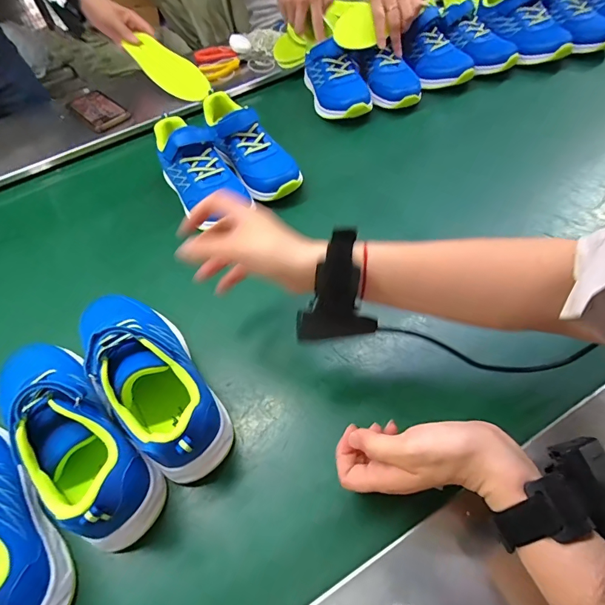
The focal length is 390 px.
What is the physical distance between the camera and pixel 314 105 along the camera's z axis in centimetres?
72.5

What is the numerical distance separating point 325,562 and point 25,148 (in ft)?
3.478

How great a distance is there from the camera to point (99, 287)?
1.816 feet

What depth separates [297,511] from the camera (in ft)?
1.100

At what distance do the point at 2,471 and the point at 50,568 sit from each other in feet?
0.328

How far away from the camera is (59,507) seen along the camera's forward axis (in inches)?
11.92

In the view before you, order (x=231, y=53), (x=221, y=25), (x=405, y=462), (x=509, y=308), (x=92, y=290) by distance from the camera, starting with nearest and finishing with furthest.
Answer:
(x=405, y=462), (x=509, y=308), (x=92, y=290), (x=231, y=53), (x=221, y=25)

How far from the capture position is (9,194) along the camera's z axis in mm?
654

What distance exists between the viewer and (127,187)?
63.1cm

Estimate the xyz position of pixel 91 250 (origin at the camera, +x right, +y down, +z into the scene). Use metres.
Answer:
(-0.324, -0.079, 0.591)

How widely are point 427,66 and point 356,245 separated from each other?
1.845 ft

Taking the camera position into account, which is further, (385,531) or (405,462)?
(385,531)

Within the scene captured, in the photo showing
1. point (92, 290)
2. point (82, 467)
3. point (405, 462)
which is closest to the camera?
point (405, 462)

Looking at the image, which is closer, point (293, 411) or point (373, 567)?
point (373, 567)

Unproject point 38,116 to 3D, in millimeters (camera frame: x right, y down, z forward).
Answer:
(-623, -439, 911)

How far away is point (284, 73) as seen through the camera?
792 millimetres

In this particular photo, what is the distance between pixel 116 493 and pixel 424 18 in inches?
32.75

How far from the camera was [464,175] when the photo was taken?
0.610 m

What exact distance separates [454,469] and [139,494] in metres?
0.260

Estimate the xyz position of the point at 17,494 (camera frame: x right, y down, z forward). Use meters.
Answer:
(-0.252, 0.170, 0.341)

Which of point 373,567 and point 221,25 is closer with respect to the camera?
point 373,567

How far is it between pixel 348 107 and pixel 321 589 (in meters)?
0.663

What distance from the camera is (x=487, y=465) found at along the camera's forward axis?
0.257 m
